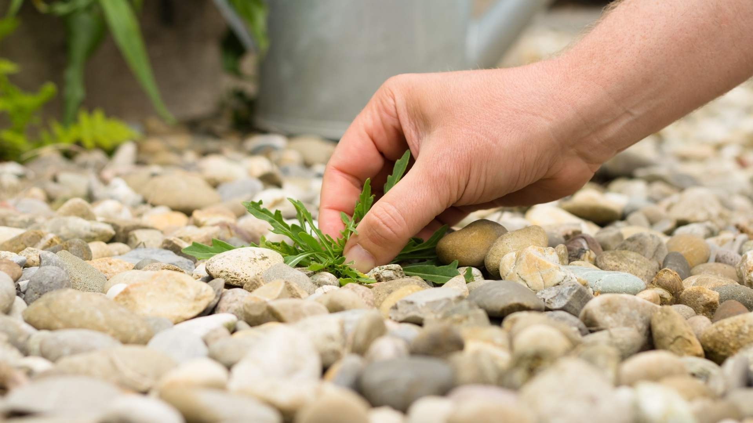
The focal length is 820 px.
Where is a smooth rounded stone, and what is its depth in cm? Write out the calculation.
Position in the image: (86, 315)
Edge pixels: (29, 305), (150, 327)
Span in pixels = √((150 − 29)² + (327 − 305)²) = 123 px
True span ≈ 5.3 cm
Depth = focal length × true span ÷ span in pixels = 820 × 5.3 ÷ 123 = 35.3 cm
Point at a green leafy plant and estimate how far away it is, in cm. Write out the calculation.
Position in the image: (331, 248)
Edge pixels: (182, 250), (469, 268)
Span in pixels = √((469 − 182)² + (268 − 250)²) = 288 px
True span ≈ 15.8 cm
Depth = focal length × true span ÷ span in pixels = 820 × 15.8 ÷ 288 = 45.0 cm
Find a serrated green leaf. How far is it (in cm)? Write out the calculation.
Position in the image: (207, 249)
Edge pixels: (181, 251), (238, 247)
Span in pixels = √((238 − 181)² + (251 − 247)²) = 57 px
True span ≈ 3.1 cm
Depth = focal length × true span ÷ span in pixels = 820 × 3.1 ÷ 57 = 44.6 cm
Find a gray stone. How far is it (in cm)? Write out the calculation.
Position in the image: (405, 381)
Edge pixels: (360, 387), (452, 374)
Span in pixels = √((452 − 360)² + (387 − 374)²) = 93 px
True span ≈ 3.5 cm
Depth = focal length × true span ÷ span in pixels = 820 × 3.5 ÷ 93 = 30.9 cm
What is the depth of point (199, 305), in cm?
38.4
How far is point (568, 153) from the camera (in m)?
0.472
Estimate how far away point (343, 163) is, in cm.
49.4
